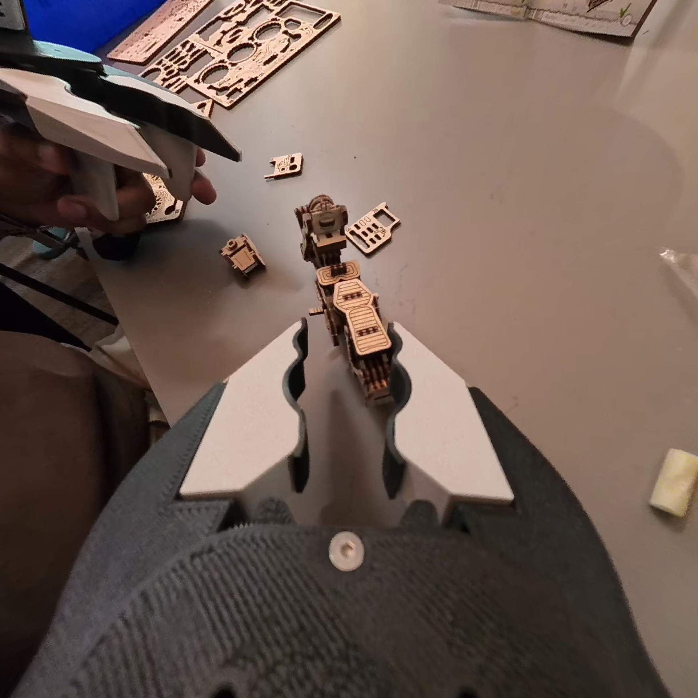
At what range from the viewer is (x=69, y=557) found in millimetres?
159

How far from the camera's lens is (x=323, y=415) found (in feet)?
0.550

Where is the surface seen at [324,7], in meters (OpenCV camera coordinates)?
(-0.029, -0.397, 0.340)

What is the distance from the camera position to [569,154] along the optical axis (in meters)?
0.197

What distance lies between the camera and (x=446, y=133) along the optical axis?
22.7 centimetres

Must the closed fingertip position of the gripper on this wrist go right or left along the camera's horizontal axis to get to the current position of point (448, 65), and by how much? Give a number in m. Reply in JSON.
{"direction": "right", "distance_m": 0.087}

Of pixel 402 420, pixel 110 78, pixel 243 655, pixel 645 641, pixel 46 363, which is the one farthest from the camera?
pixel 46 363

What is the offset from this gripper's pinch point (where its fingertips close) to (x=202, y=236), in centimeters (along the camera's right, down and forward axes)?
(-12.2, -7.9, 9.1)

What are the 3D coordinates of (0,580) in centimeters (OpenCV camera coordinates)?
(-16.4, 10.9, 13.8)

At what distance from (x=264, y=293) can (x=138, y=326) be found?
0.103 metres

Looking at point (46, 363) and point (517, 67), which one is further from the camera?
point (517, 67)

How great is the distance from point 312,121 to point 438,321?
0.230m

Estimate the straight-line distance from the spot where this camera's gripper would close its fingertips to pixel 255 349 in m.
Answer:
0.075

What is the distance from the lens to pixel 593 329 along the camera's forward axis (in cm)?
15.4

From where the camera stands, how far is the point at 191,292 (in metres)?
0.223

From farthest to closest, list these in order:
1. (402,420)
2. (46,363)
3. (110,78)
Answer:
(46,363) → (110,78) → (402,420)

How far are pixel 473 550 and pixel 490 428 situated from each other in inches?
1.36

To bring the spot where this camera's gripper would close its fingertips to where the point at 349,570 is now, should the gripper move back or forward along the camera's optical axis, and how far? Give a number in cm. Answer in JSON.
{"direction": "back", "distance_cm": 10.4}

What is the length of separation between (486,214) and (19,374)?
328 mm

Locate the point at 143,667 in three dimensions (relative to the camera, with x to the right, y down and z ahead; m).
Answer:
(-0.027, 0.042, 0.038)

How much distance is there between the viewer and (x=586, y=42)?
0.231m

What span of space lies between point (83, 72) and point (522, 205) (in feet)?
0.920

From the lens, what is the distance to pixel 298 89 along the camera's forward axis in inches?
11.47

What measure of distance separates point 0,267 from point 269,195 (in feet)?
3.372

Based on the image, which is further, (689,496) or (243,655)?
(689,496)

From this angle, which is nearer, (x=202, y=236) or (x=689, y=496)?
(x=689, y=496)

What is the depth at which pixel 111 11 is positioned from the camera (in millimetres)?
417
